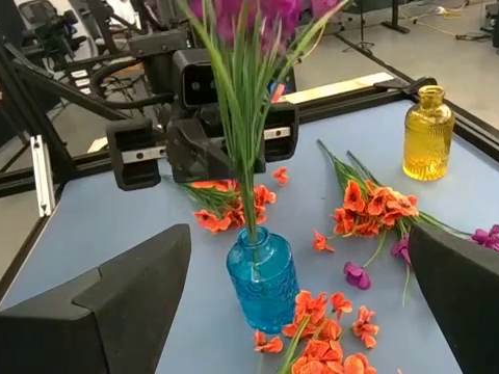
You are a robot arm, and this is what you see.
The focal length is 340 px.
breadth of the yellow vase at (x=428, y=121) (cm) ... 6.0
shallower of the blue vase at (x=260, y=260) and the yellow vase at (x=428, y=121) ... blue vase
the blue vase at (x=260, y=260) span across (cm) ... 5.8
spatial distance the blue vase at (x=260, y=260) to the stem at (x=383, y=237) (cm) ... 18.2
